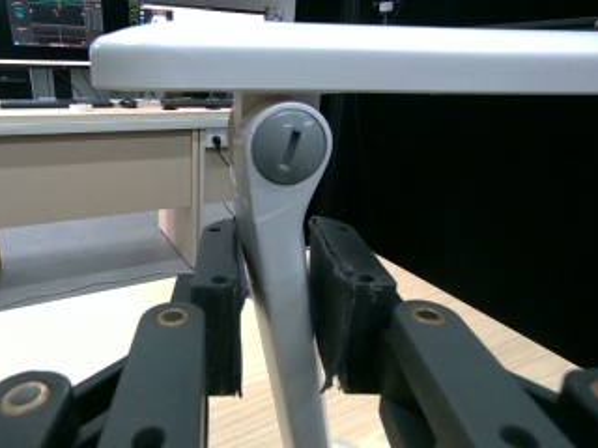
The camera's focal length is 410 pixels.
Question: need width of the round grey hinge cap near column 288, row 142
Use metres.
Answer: 0.014 m or so.

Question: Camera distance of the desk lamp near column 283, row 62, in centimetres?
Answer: That's 6.3 cm.

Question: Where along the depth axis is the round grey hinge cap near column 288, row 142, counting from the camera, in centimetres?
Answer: Estimated at 7.5 cm.

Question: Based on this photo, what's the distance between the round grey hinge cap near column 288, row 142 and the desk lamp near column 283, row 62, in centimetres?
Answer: Around 1.6 cm.

